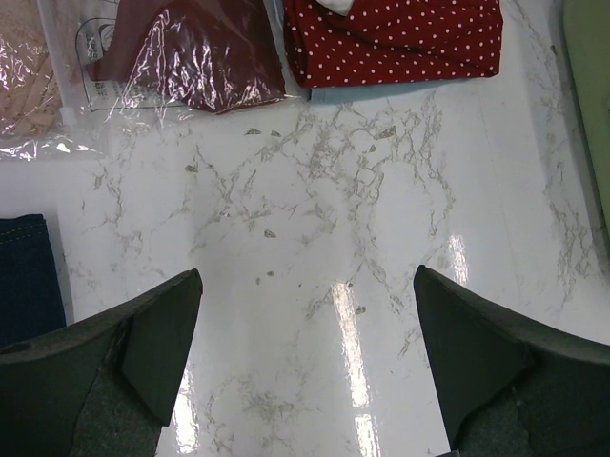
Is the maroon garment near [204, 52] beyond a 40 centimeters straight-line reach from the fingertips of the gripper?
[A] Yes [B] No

[B] No

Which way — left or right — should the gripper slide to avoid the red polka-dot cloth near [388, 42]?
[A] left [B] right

[A] left

